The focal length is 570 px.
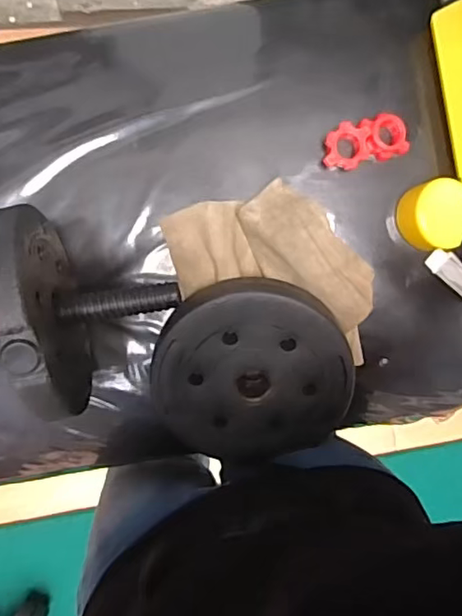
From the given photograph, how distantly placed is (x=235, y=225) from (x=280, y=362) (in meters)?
0.134

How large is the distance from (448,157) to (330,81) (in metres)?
0.140

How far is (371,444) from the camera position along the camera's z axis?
4.128 feet

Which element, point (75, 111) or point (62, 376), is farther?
point (75, 111)

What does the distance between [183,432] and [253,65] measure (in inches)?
14.25

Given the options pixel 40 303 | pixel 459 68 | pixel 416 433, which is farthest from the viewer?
pixel 416 433

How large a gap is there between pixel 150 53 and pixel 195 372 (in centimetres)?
30.1

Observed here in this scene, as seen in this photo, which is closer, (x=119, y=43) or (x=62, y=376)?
(x=62, y=376)

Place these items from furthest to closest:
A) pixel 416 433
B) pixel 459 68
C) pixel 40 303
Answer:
pixel 416 433 > pixel 459 68 > pixel 40 303

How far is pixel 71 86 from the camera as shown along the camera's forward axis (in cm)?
55.3

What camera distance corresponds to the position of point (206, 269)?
0.544 meters

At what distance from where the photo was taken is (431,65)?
1.824 ft

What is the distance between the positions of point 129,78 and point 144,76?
14 mm

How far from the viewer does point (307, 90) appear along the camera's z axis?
55.7 centimetres

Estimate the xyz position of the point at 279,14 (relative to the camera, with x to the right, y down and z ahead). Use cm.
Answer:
(4.7, -27.7, 54.9)

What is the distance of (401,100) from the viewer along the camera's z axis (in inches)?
22.22

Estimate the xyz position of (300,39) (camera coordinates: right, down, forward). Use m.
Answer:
(0.067, -0.256, 0.552)

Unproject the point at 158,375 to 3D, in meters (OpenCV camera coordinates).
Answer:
(-0.067, 0.064, 0.538)

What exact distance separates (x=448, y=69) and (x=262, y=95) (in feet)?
0.578

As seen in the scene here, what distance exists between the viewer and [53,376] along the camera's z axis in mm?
424

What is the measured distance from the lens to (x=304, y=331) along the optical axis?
516 millimetres

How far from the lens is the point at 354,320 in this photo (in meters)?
0.543

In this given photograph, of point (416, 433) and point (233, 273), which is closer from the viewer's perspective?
point (233, 273)
